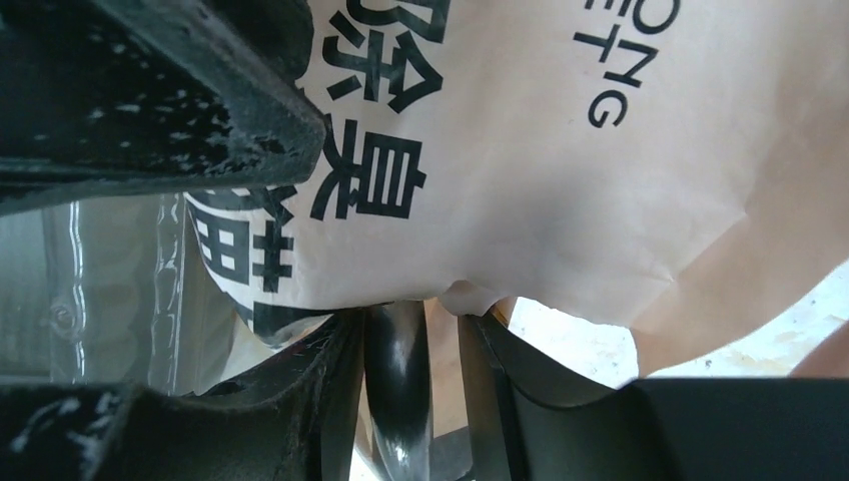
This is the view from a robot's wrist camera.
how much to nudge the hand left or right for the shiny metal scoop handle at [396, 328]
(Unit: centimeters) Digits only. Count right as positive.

-0.4

